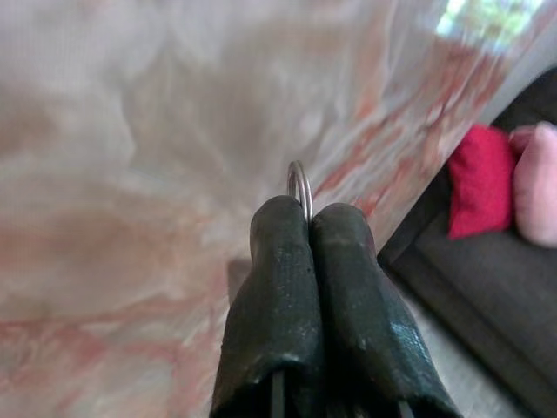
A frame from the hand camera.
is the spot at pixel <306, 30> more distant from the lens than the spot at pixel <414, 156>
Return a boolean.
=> False
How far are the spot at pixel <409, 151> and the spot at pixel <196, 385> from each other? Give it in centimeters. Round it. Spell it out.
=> Forty-one centimetres
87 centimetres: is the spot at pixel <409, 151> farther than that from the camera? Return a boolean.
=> False
